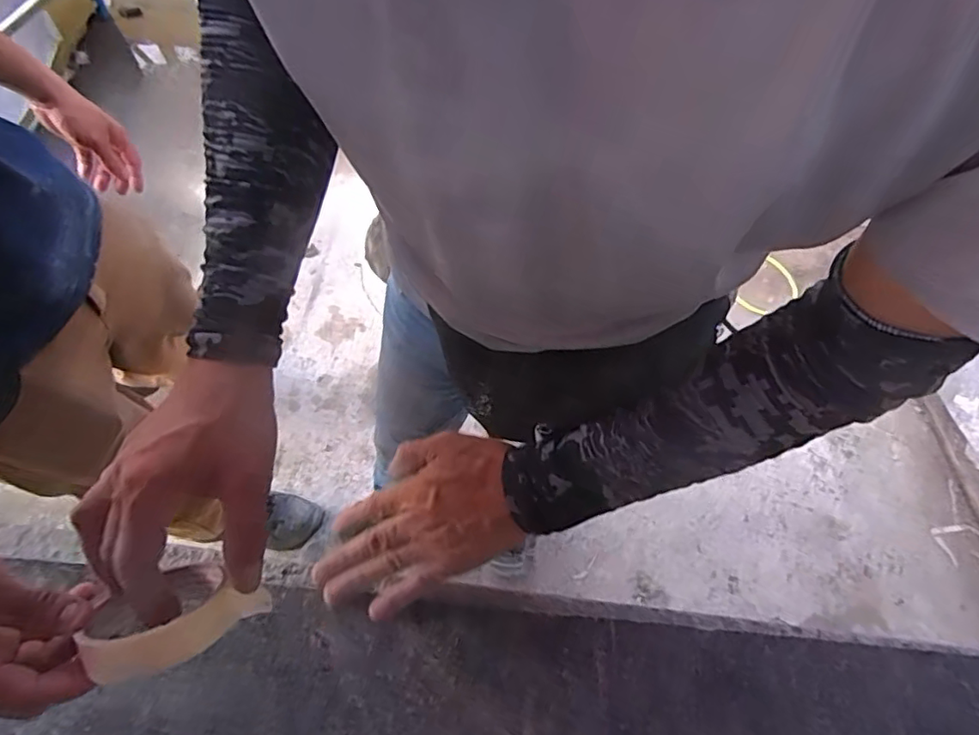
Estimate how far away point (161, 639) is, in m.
0.32
